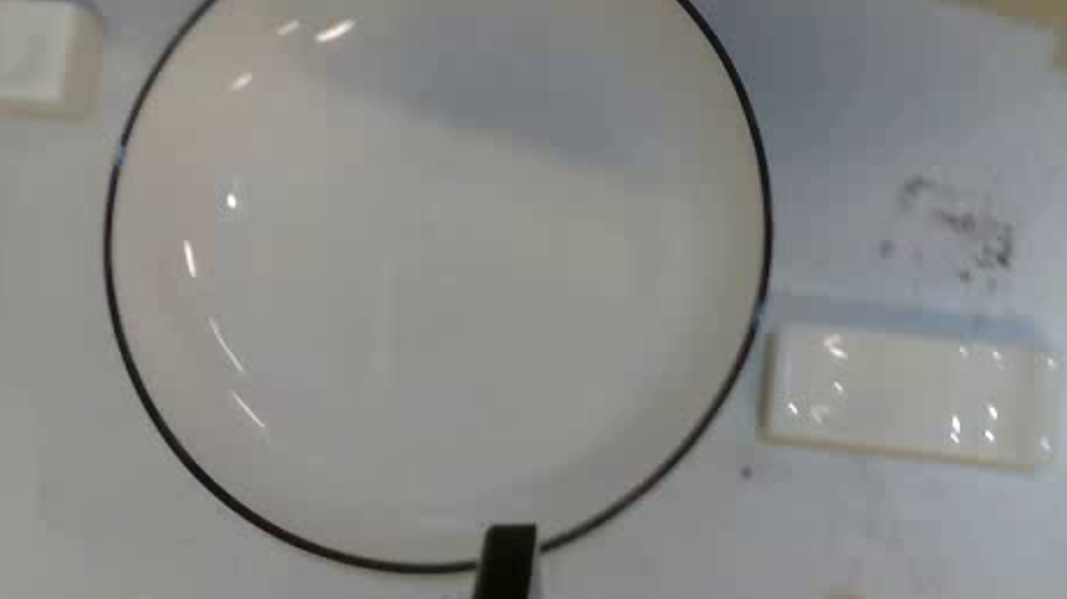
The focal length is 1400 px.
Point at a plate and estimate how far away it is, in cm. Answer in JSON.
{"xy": [434, 234], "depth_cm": 39.7}
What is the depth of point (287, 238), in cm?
39.7
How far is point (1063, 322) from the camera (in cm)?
37.2
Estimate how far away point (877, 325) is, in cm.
38.0
